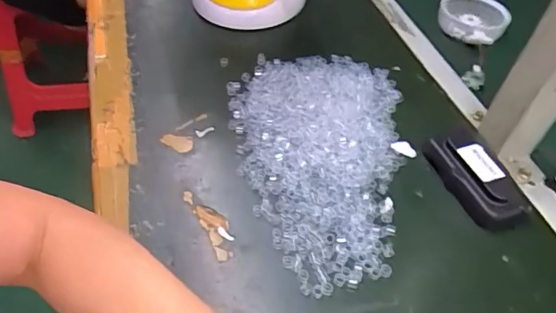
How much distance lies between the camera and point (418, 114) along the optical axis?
536 mm

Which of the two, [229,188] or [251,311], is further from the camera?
[229,188]

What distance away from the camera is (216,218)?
17.17 inches

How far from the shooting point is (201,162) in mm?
480

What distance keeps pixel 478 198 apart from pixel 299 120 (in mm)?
181

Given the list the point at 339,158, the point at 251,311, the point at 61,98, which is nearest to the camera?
the point at 251,311

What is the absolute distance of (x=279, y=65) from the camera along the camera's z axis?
0.568 m

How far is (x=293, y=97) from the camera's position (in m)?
0.525

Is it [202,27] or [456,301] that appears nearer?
[456,301]

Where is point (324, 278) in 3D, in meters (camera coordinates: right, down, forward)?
(0.037, 0.100, 0.406)

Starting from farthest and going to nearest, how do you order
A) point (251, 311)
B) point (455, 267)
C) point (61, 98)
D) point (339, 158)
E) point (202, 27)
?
point (61, 98) > point (202, 27) > point (339, 158) > point (455, 267) > point (251, 311)

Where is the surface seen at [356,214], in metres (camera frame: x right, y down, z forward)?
(0.069, 0.051, 0.441)

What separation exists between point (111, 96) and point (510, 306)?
0.425 metres

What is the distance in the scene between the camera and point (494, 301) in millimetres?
409

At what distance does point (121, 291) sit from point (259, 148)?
0.675 ft

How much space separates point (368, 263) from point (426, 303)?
0.052 m

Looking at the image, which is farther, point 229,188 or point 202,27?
point 202,27

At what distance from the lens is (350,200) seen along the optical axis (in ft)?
1.477

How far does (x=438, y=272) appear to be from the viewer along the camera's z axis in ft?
1.386

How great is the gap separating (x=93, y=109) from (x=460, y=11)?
0.524m

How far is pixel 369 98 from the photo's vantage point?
0.540 metres

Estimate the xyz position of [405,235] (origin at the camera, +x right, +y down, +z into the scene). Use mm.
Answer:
(112, 69, 443)

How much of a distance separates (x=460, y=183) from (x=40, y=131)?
126.3 cm
